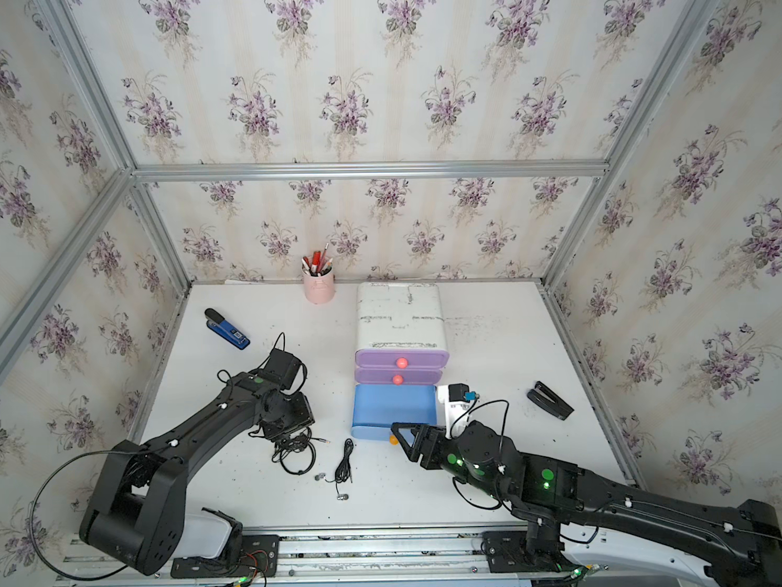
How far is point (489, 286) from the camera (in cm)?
124.3
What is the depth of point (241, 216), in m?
1.089
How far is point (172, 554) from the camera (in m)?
0.461
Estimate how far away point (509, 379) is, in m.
0.996
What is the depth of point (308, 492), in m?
0.834
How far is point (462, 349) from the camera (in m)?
1.088
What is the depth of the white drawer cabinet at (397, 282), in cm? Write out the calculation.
Physical size ≈ 18.9 cm
Edges: (357, 282), (437, 282)
Size in the image = 437 − 357 = 80 px
Focal length ≈ 380 px
Depth = focal length × physical size / size in the image = 380 × 18.9 / 80 = 89.8 cm
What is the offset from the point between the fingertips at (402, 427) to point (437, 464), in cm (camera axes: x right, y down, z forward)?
4.8, 3.9, -8.3
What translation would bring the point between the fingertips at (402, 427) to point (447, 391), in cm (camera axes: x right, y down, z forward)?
6.9, -7.7, -5.7
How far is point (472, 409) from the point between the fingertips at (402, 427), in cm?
14.7
